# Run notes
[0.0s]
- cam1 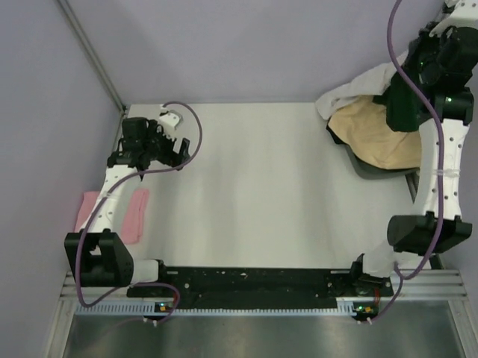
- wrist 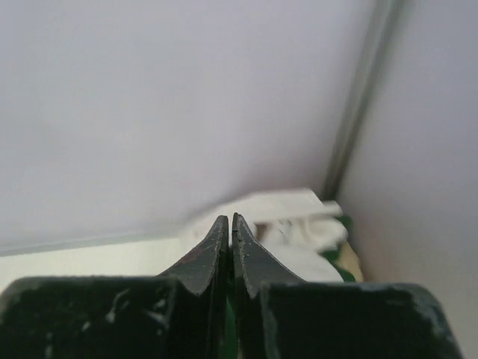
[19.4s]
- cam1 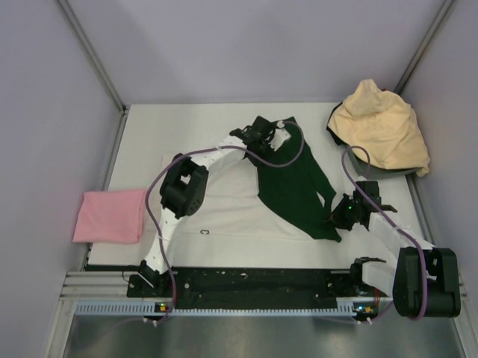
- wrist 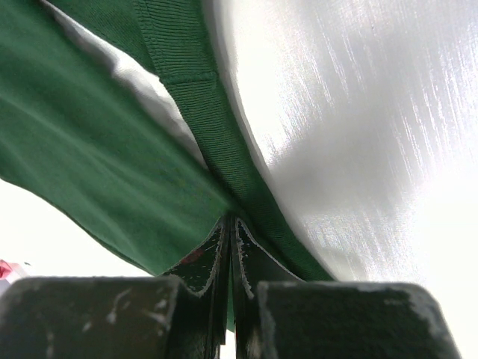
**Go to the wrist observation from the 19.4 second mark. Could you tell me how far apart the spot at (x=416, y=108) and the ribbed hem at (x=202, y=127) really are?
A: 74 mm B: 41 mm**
A

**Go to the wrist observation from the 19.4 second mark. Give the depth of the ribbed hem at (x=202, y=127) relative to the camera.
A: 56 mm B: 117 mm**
B

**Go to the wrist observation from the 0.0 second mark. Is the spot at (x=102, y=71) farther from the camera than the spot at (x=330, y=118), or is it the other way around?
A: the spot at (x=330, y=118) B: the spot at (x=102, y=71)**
A

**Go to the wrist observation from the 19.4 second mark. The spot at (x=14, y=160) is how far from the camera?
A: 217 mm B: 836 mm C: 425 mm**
A

